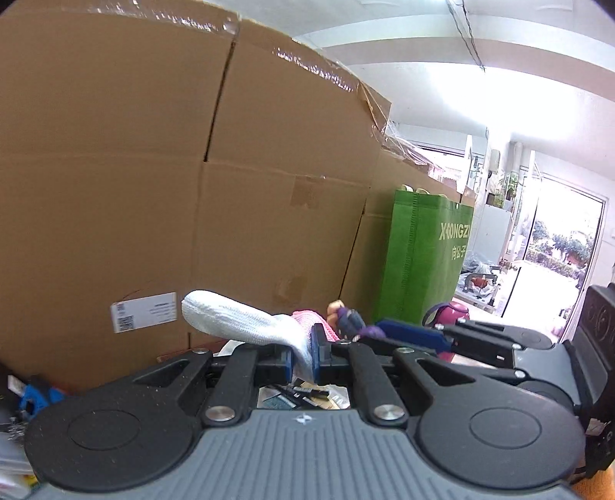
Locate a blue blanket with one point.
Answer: The camera can't see the blue blanket from here.
Does this frame include the green bag?
Answer: Yes.
Locate a brown box with one point.
Answer: 269,237
Going by depth from the camera, is pixel 217,195 the nearer one relative to pixel 365,50?
Answer: Yes.
